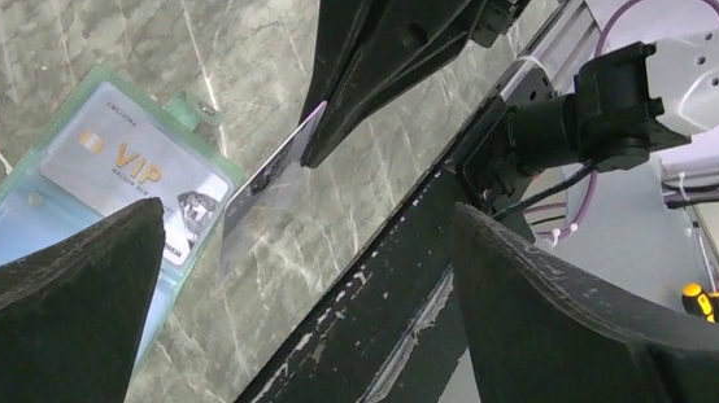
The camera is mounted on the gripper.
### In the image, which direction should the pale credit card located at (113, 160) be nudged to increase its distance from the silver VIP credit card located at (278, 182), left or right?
left

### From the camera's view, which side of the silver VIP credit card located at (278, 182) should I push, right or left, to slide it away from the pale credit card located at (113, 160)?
left

